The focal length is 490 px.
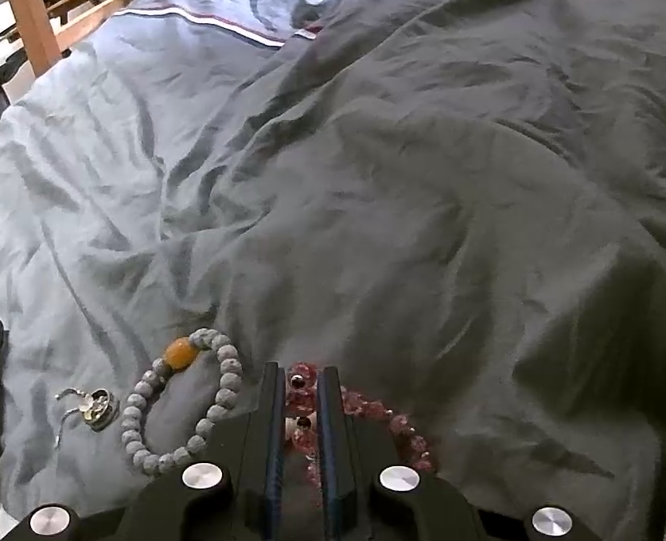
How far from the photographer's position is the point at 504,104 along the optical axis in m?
0.255

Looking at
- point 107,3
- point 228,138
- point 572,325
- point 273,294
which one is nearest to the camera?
point 572,325

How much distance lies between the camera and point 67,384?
22.8 centimetres

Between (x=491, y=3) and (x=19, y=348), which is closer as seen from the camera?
(x=19, y=348)

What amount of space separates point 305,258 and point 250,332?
0.040m

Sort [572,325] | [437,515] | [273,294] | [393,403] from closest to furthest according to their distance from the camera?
[437,515] → [572,325] → [393,403] → [273,294]

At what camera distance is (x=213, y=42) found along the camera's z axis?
1.528 feet

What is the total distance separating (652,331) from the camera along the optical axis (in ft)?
0.461

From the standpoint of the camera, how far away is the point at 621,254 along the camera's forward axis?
0.147 metres

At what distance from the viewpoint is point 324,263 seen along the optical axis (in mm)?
213

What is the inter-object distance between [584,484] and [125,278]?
0.752 ft

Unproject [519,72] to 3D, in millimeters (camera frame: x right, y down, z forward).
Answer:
(120, -125, 280)

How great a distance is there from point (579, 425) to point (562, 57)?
0.902 feet

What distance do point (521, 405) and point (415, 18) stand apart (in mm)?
330

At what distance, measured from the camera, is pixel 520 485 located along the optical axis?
12.7 cm

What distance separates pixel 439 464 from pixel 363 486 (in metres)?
0.089

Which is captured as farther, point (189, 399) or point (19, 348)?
point (19, 348)

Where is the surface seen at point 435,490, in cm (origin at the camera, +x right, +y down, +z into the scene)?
(1.8, 3.8, 7.8)

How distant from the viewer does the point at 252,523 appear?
0.229ft

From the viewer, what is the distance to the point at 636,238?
149 millimetres

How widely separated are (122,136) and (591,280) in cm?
37.0

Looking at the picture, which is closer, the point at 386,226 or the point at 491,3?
the point at 386,226

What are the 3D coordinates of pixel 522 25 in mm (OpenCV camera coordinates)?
(156, -197, 344)
